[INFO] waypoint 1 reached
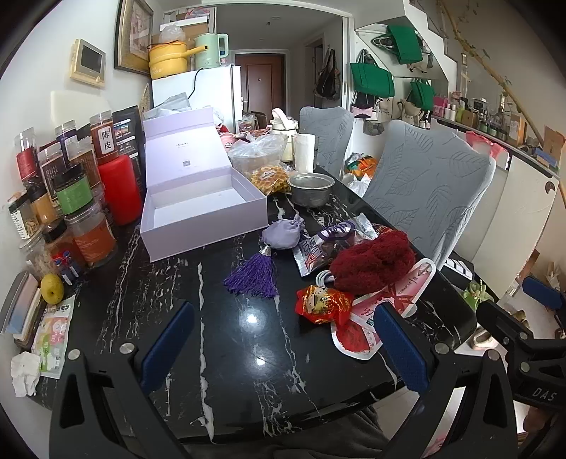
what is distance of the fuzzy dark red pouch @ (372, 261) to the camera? 221 millimeters.
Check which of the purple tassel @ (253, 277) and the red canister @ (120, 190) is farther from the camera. The red canister.
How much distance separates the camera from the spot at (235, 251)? 339 millimeters.
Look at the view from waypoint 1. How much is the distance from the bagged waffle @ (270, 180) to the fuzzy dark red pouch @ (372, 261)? 323 millimeters.
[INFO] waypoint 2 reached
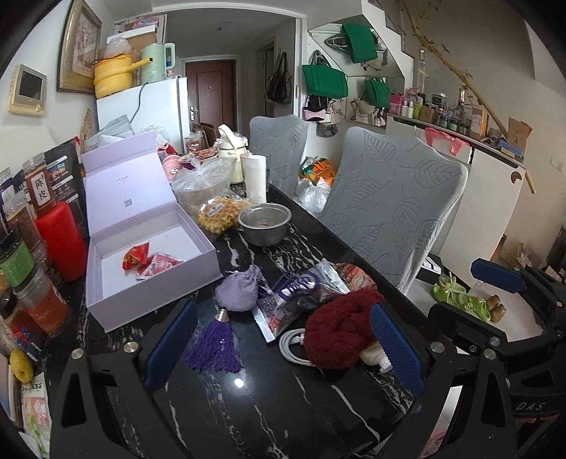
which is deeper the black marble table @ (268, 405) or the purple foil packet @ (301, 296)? The purple foil packet.
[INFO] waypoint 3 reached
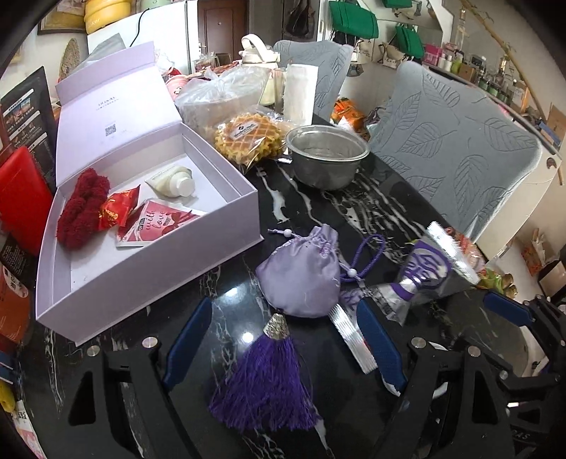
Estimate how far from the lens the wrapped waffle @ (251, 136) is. 250 millimeters.
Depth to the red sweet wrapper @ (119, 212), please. 182 millimeters.
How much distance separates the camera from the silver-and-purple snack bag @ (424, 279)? 117 millimeters.
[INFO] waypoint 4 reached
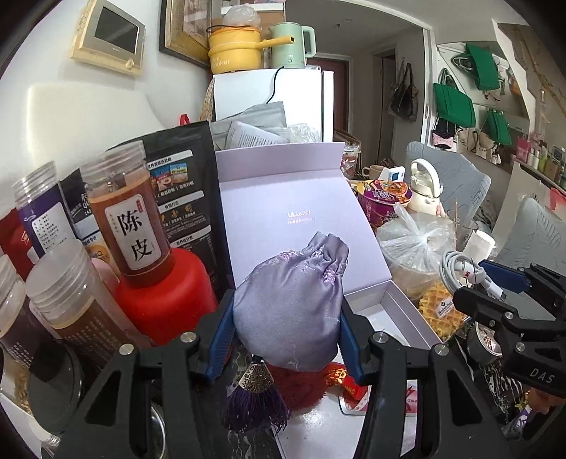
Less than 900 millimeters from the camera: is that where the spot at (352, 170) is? Yes.
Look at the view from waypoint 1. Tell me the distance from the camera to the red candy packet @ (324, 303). 222 millimeters.
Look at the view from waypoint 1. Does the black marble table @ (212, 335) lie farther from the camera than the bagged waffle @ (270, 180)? No.
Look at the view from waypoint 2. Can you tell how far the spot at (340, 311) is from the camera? 219 millimeters.
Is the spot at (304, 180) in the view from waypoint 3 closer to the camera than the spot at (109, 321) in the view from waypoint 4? No.
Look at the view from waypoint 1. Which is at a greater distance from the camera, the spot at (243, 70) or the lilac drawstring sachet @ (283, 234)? The spot at (243, 70).
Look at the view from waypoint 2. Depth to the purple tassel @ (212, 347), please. 229 millimeters.
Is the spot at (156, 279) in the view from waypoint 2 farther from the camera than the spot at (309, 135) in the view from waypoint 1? No.
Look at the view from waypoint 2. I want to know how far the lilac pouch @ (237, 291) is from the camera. 276 millimeters.
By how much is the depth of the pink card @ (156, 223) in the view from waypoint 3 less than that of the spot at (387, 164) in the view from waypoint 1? 476 millimeters.
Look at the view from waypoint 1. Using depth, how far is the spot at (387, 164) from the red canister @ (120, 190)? 798 millimeters.
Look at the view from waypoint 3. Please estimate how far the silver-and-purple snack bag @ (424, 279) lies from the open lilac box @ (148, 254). 184 millimeters.
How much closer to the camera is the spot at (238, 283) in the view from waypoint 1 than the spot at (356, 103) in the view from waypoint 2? 1724 millimeters.
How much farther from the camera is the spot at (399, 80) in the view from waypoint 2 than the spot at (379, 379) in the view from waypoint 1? 1188 millimeters.
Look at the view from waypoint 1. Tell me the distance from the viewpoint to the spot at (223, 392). 164 millimeters.
